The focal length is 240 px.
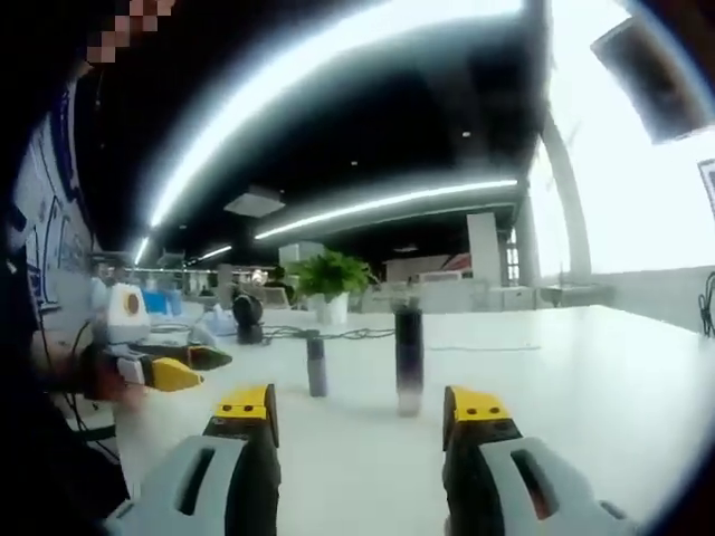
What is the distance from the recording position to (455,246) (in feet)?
16.277

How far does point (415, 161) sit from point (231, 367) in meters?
3.402

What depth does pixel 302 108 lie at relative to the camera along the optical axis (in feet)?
6.346

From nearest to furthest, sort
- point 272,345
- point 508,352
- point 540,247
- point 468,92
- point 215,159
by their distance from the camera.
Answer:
1. point 508,352
2. point 272,345
3. point 468,92
4. point 215,159
5. point 540,247

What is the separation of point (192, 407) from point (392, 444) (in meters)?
0.251

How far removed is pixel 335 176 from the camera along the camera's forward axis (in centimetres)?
343.5

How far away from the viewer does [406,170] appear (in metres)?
3.333

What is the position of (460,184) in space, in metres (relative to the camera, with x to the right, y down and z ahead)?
(1.575, -1.549, 3.617)

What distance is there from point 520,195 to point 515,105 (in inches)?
107.08

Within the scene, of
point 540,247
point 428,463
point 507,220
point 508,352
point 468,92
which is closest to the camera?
point 428,463

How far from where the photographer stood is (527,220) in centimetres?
366.1

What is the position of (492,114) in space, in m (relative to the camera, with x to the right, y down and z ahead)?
(1.424, -1.859, 1.979)

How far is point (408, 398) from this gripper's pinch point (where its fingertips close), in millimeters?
137

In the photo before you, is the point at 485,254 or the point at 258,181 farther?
the point at 485,254

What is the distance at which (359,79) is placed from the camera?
1.618 m

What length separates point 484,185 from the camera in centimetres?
350.2

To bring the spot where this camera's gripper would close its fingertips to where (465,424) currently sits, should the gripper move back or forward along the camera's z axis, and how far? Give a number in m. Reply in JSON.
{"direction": "back", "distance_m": 0.058}

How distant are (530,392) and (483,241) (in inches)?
202.28

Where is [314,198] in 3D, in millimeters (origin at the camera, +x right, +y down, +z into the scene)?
(-981, -1398, 4048)

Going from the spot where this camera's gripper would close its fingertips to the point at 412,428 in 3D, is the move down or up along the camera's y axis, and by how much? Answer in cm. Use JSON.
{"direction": "down", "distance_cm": 10.4}

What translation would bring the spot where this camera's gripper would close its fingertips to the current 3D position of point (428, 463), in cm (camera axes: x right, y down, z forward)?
(3.8, 10.0, 1.6)

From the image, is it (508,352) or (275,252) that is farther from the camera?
(275,252)

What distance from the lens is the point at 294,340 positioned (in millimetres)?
665

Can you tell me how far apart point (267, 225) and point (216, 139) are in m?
3.017

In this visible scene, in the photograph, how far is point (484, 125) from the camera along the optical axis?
2.188 metres

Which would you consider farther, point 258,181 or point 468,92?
point 258,181

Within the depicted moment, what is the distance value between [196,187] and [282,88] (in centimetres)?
238.5
